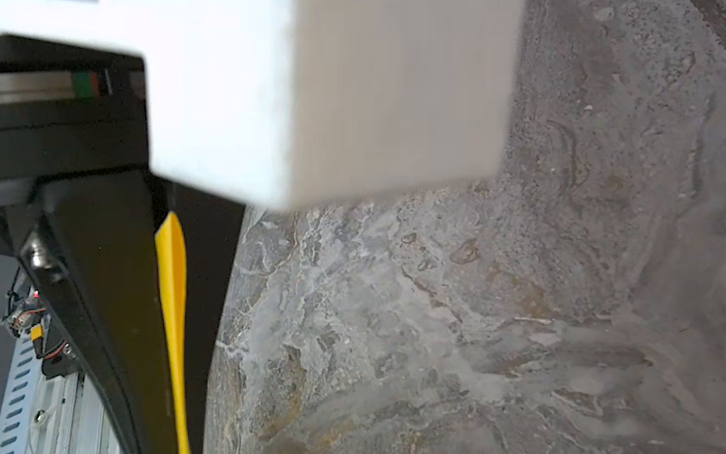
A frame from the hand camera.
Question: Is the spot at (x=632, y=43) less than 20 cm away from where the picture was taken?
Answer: nope

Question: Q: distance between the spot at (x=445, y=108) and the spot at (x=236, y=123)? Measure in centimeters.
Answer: roughly 2.1 cm

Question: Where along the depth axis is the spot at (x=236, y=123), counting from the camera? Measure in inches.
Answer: roughly 2.1 in

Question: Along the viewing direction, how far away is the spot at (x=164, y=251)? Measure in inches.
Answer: roughly 4.2 in

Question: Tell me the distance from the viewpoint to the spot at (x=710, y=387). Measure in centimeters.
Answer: roughly 26.7 cm

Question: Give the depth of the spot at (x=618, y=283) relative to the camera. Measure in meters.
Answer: roughly 0.303 m

